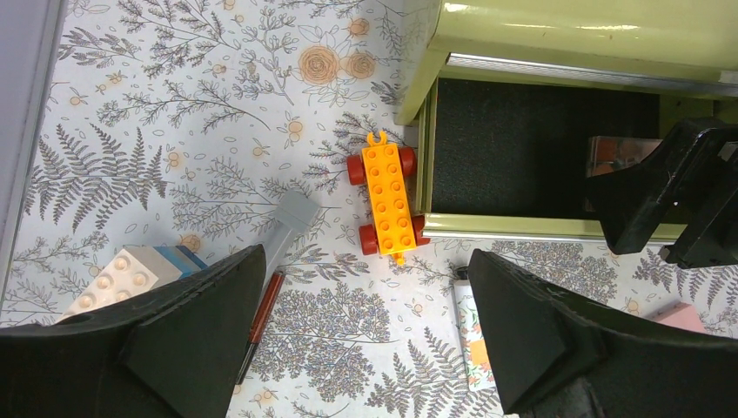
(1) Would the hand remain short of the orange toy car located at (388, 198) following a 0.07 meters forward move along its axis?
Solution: yes
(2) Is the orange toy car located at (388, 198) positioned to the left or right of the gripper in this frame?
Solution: right
